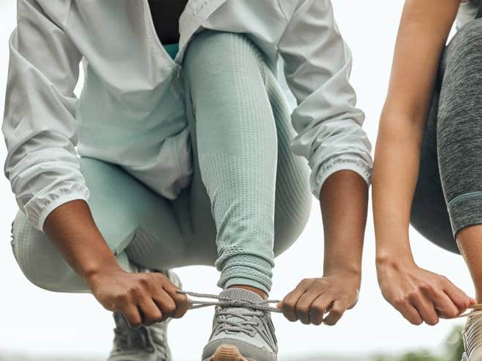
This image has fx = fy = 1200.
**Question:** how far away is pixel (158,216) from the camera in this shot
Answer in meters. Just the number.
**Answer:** 1.563

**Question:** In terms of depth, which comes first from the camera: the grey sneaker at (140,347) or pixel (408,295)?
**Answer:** pixel (408,295)

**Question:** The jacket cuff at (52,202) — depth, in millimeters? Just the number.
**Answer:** 1287

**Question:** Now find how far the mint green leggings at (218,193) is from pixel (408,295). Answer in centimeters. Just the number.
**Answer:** 24.1

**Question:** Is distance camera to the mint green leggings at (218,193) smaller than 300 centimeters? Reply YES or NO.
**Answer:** YES.

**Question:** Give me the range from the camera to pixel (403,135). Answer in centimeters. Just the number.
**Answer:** 139.1

